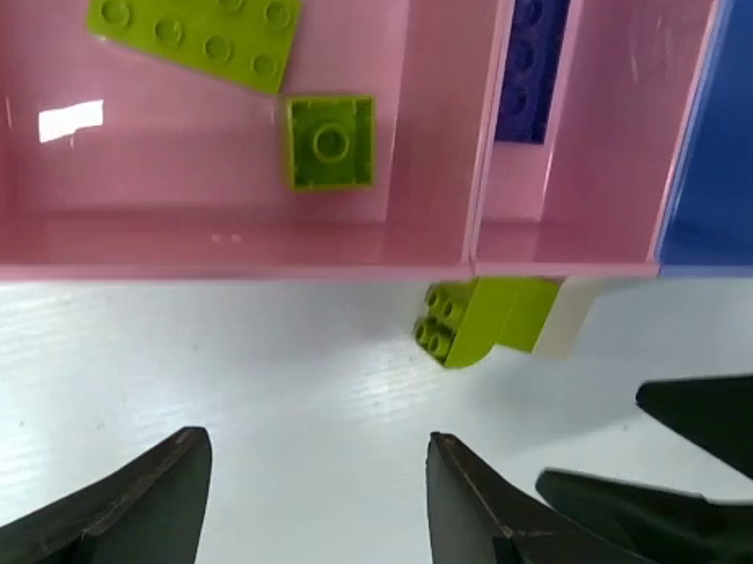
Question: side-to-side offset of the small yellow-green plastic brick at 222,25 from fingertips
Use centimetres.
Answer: Measured sideways from the fingers, the position of the small yellow-green plastic brick at 222,25 is 3.2 cm left.

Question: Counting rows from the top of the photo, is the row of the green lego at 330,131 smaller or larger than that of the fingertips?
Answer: The row number is smaller for the green lego at 330,131.

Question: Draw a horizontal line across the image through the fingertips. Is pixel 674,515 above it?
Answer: No.

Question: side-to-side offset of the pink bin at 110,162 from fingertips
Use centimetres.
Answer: Measured sideways from the fingers, the position of the pink bin at 110,162 is 7.7 cm left.

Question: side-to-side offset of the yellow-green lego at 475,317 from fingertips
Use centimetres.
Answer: Measured sideways from the fingers, the position of the yellow-green lego at 475,317 is 6.3 cm right.

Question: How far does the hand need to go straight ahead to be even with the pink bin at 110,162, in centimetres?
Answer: Moving straight along its axis, the tool tip reaches the level of the pink bin at 110,162 after 12.3 cm.

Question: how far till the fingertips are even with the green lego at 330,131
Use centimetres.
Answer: In the gripper's forward direction, the gap from the tips to the green lego at 330,131 measures 13.1 cm.

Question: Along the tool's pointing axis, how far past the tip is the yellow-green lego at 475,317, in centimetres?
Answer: Along where the gripper points, the separation between its tips and the yellow-green lego at 475,317 is 10.5 cm.

